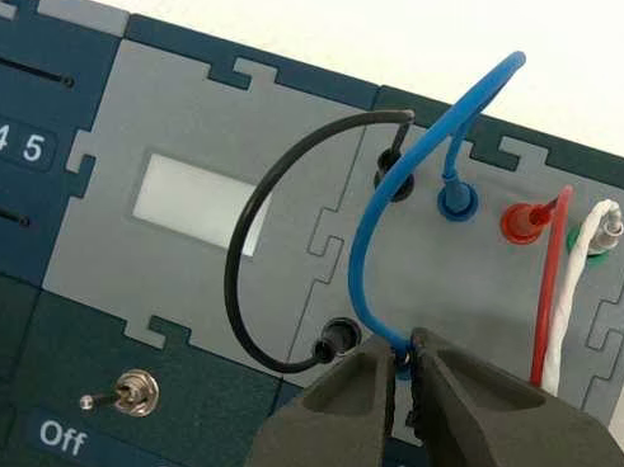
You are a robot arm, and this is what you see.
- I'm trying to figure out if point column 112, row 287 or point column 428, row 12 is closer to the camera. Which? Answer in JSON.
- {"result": "point column 112, row 287"}
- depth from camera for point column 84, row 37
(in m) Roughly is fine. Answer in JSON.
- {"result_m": 0.22}
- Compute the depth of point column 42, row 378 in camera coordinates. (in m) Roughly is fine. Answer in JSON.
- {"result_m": 0.21}
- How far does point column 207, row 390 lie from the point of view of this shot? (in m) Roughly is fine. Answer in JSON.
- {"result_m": 0.20}
